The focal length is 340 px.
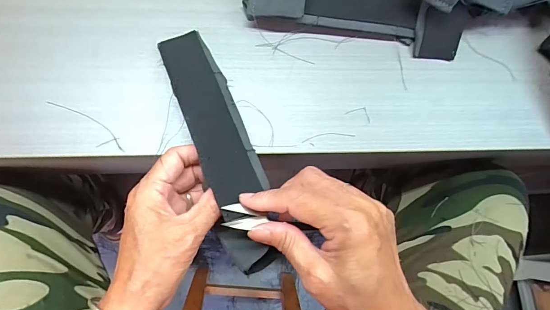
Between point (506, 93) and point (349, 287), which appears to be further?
point (506, 93)

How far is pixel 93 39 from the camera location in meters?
0.317

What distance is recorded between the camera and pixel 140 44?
31.9 cm

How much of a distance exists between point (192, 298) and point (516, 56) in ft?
2.115

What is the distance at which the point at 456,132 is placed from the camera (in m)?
0.336

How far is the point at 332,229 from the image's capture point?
210 millimetres

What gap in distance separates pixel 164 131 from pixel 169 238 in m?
0.109

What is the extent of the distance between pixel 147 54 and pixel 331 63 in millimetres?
176

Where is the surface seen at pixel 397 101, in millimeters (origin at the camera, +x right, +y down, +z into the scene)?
(120, -53, 333)

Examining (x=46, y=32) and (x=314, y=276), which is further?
(x=46, y=32)

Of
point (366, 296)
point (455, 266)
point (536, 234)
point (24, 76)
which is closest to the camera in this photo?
point (366, 296)

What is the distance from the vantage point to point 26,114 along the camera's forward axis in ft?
0.978

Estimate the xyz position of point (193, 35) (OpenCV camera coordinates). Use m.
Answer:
(-0.077, -0.113, 0.322)

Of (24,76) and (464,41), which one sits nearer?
(24,76)

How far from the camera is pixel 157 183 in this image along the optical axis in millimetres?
246

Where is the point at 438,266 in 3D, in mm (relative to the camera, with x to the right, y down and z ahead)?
(168, 114, 348)

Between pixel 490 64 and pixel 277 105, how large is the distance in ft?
0.739

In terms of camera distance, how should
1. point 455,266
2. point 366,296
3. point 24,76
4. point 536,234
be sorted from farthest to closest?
point 536,234 > point 455,266 > point 24,76 > point 366,296

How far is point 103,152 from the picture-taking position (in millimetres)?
298

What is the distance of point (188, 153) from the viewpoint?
0.888 feet

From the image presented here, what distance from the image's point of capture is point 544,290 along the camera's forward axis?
872 mm

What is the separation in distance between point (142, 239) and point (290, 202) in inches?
4.01

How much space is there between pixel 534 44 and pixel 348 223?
1.049ft
